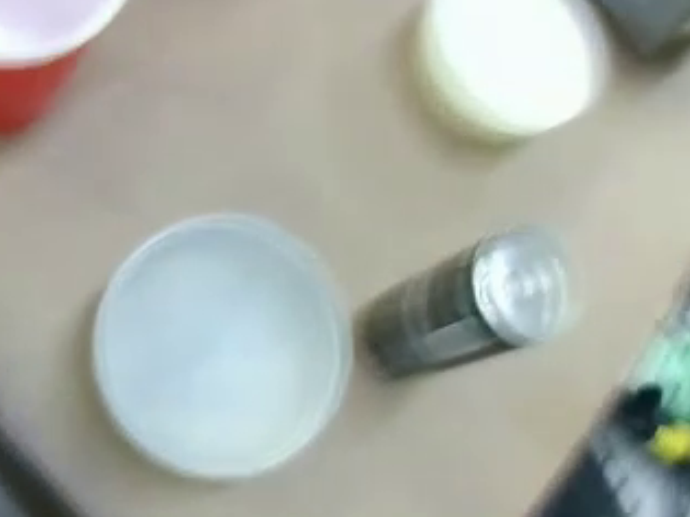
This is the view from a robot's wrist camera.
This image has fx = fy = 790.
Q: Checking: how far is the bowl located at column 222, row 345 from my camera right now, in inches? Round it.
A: Roughly 14 inches
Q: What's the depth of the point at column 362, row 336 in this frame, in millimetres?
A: Roughly 407 millimetres
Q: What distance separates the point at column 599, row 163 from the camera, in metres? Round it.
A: Roughly 0.52 metres
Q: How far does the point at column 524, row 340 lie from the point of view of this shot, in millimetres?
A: Roughly 312 millimetres
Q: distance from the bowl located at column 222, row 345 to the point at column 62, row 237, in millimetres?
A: Roughly 93 millimetres
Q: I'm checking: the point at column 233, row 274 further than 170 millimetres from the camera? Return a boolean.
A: True
